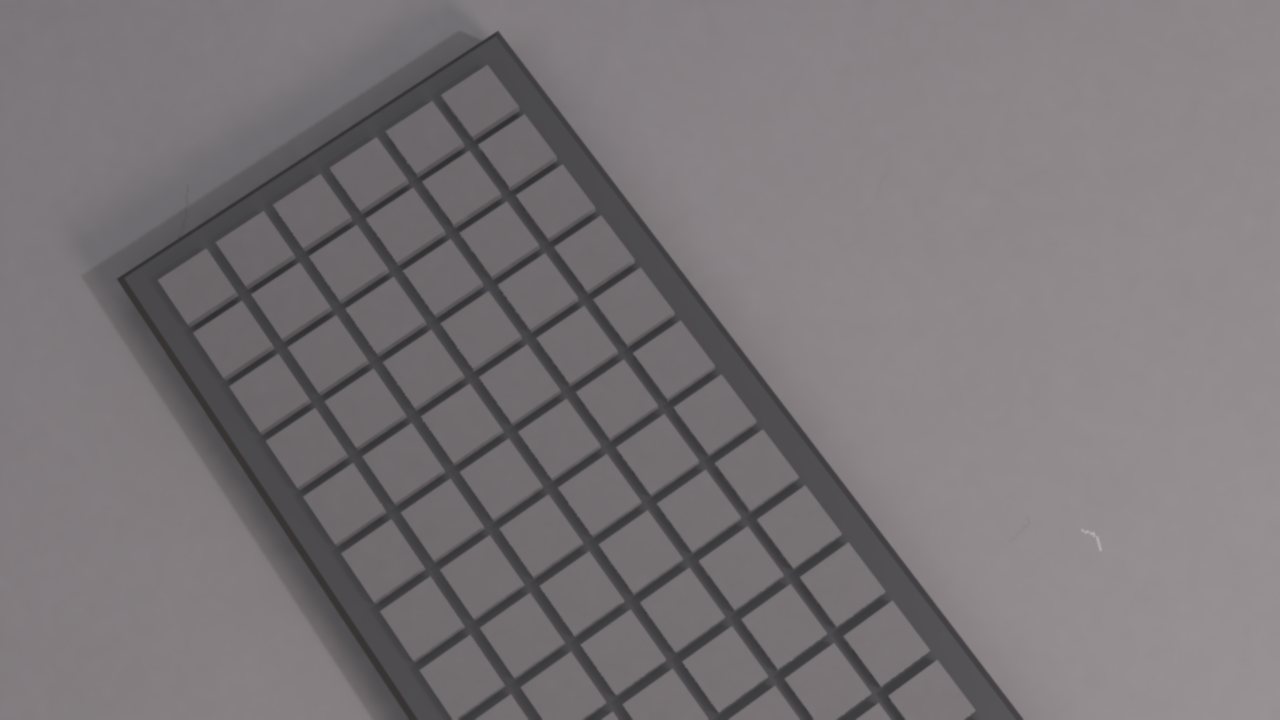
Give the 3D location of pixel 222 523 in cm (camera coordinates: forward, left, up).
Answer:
(53.4, 11.5, -4.5)

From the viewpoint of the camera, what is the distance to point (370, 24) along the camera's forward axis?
577 mm

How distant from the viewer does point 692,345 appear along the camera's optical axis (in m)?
0.526

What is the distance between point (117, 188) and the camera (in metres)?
0.564

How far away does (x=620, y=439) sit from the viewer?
0.523 metres

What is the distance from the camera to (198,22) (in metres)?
0.579

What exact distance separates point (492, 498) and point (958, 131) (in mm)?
173

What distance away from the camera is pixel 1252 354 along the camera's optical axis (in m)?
0.538

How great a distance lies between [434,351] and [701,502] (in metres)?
0.084

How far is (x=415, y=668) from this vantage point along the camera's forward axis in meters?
0.507

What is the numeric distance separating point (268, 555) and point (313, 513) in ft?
0.073

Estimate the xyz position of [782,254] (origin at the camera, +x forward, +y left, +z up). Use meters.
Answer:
(0.551, -0.041, 0.030)

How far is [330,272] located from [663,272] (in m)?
0.092

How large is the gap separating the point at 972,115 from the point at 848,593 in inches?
5.89

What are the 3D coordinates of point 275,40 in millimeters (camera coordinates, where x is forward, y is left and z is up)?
(576, 109, 95)

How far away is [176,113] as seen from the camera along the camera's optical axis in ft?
1.872

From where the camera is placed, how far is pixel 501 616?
507 millimetres

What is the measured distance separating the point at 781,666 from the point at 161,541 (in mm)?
174
